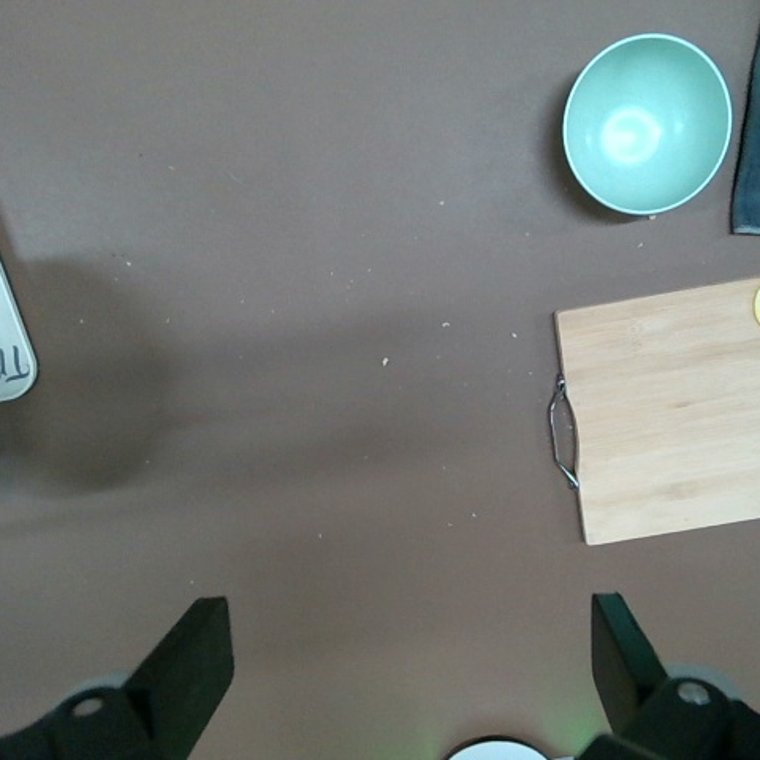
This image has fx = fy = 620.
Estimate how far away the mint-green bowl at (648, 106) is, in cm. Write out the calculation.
Physical size ≈ 13.3 cm
Edge pixels: (588, 65), (706, 182)
Apparent size = √((706 - 588)² + (182 - 65)²) = 166 px
Depth = focal length × physical size / apparent size = 620 × 13.3 / 166 = 49.7 cm
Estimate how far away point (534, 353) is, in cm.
57.6
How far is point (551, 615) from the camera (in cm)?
64.1
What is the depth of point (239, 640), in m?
0.65
